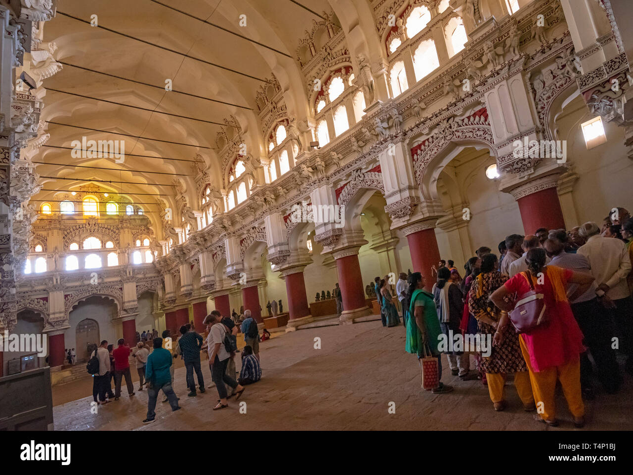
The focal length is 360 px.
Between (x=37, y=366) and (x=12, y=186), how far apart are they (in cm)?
1551

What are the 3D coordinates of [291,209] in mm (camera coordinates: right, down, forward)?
(-933, -1073, 13832)

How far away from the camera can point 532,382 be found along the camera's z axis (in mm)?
2845

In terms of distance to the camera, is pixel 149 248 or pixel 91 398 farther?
pixel 149 248

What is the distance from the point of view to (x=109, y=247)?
25.3m

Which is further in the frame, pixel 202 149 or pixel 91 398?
pixel 202 149

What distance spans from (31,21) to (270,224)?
33.1ft

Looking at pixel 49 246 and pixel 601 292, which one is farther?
pixel 49 246

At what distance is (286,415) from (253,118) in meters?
13.5

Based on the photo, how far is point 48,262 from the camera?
22756 millimetres

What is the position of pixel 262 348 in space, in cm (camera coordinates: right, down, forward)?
(-159, 328, 1074)

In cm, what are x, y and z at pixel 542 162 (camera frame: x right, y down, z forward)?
(427, -142, 686)

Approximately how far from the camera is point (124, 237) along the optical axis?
84.1 feet

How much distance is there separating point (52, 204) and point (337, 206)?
21.3 metres

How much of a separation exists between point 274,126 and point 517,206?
9484 mm

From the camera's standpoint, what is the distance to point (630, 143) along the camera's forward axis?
217 inches

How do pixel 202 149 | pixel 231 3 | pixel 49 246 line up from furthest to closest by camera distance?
pixel 49 246 → pixel 202 149 → pixel 231 3

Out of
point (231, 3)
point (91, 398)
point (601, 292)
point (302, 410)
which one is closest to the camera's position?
point (601, 292)

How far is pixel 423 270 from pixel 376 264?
6626mm

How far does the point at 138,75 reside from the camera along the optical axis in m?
15.8

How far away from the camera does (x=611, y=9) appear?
412 centimetres

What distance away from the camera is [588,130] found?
980cm

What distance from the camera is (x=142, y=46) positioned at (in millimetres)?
14114
